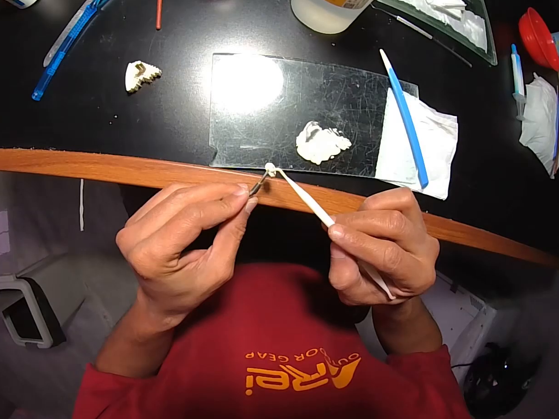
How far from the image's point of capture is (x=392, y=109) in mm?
246

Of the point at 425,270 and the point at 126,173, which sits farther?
the point at 126,173

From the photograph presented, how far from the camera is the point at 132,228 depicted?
0.175 metres

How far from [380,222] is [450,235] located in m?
0.160

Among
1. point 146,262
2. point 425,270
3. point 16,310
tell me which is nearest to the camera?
point 146,262

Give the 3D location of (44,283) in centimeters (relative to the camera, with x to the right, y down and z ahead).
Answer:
(-97.1, 30.2, 83.7)

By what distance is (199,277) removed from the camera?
19.6cm

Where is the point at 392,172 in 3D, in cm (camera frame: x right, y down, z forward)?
(11.1, -3.7, 25.6)

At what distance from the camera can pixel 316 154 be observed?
0.238 metres

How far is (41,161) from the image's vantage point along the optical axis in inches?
7.62

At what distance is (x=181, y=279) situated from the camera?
0.601 ft

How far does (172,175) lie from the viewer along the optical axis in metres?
0.223

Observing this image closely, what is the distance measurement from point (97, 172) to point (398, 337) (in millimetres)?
383

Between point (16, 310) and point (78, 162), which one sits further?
point (16, 310)

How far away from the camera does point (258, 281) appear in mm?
382

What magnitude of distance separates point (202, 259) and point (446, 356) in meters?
0.383

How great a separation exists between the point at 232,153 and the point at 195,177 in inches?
1.44

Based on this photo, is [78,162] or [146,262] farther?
[78,162]

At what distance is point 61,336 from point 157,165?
0.958 m

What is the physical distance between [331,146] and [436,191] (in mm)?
130

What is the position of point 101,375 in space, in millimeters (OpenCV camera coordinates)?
(-214, 209, 251)

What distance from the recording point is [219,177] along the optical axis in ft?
0.755

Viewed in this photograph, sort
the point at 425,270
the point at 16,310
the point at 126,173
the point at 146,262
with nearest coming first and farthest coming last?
the point at 146,262, the point at 425,270, the point at 126,173, the point at 16,310
